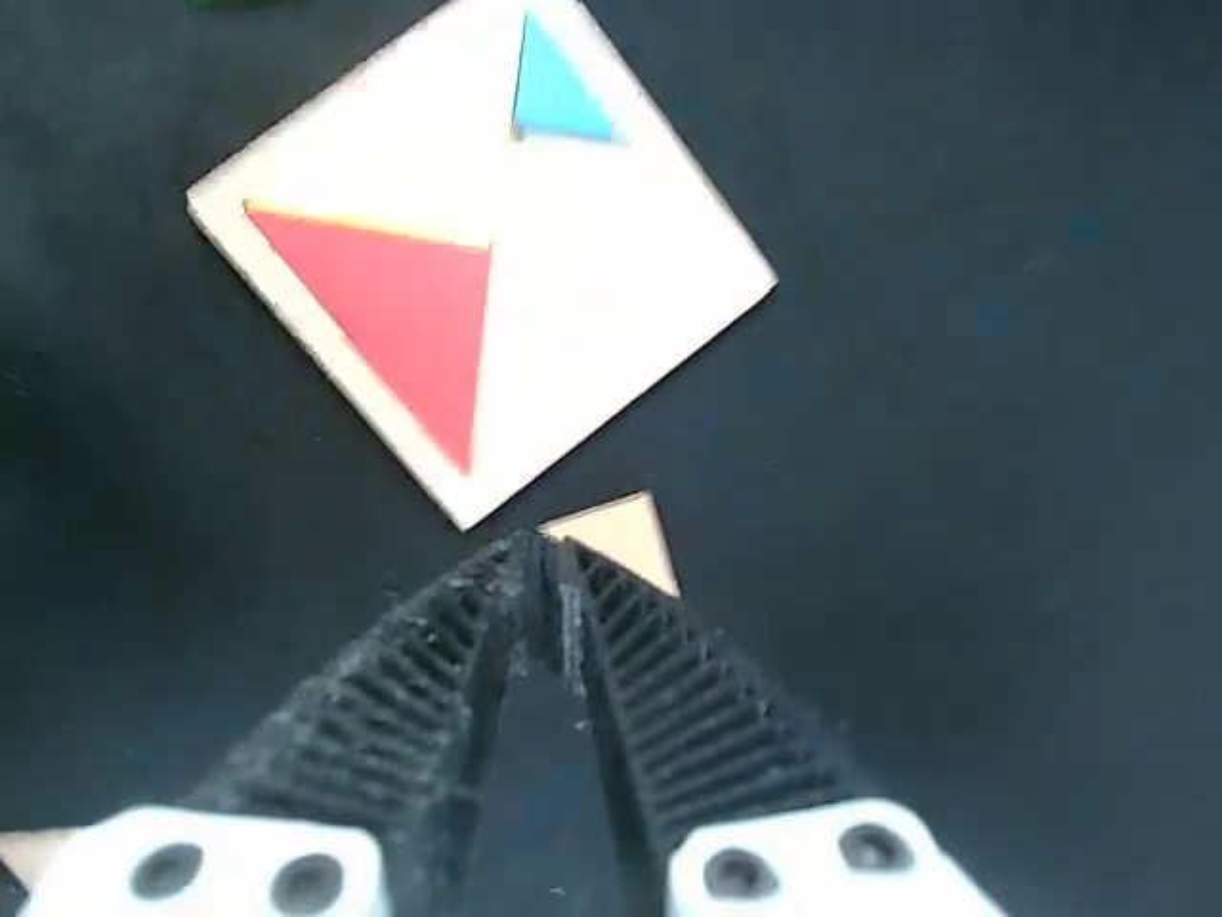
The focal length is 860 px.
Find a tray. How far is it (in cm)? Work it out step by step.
Pixel: (611, 251)
Opposite edges: (354, 70), (621, 408)
Size in pixels = sqrt((621 - 354)^2 + (408 - 70)^2) = 431 px
Actual size: about 12.2 cm
Distance = focal length * actual size / size in pixels = 860 * 12.2 / 431 = 24.3 cm
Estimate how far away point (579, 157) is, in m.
0.257
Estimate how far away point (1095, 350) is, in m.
0.296
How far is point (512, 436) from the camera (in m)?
0.259
